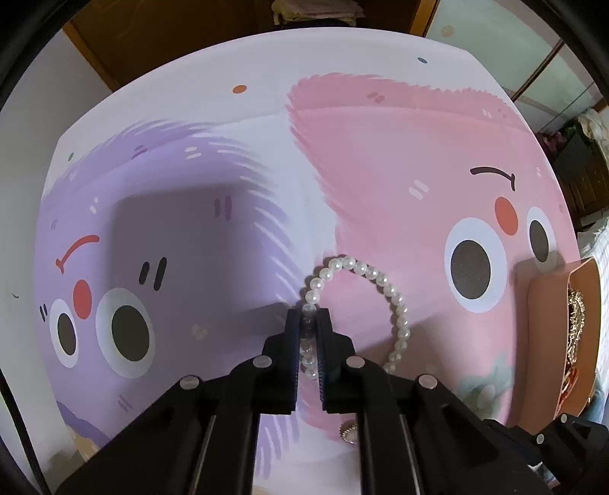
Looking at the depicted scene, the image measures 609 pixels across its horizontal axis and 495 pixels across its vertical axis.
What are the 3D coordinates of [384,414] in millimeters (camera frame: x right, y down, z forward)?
(23, 44, 53)

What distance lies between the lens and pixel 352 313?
5.10 inches

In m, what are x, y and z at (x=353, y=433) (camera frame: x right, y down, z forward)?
(0.032, 0.109, 0.114)

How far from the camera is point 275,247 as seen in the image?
136mm

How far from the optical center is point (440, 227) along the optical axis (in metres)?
0.138

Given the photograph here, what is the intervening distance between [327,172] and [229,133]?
79 mm

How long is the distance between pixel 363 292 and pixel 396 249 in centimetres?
3.3

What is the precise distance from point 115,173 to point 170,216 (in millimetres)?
89

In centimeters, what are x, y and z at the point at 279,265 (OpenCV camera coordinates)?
(-1.3, 0.4, 13.4)

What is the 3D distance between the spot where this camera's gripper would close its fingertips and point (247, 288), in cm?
3.7

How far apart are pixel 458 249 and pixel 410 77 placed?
0.581 ft

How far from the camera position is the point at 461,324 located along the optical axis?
127 mm

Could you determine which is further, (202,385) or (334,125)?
(334,125)

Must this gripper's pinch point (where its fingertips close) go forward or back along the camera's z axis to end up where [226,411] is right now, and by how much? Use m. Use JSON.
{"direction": "back", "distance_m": 0.076}

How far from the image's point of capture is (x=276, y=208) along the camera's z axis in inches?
5.51

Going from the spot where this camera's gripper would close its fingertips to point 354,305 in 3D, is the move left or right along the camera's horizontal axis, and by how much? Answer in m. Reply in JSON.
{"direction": "right", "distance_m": 0.030}

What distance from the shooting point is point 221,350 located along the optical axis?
0.126 metres

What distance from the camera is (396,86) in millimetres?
161

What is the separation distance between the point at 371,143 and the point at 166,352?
200 mm

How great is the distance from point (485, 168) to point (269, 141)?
0.183 metres

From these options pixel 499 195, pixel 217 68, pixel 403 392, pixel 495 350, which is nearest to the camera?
pixel 403 392

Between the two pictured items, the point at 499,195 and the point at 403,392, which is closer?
the point at 403,392

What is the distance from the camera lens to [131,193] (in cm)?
14.3

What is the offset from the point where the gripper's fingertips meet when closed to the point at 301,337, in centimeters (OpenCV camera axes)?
(-0.1, 0.9, -0.5)

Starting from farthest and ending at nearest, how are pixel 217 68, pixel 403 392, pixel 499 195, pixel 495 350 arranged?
1. pixel 217 68
2. pixel 499 195
3. pixel 495 350
4. pixel 403 392

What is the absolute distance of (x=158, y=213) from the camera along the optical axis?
0.140 meters
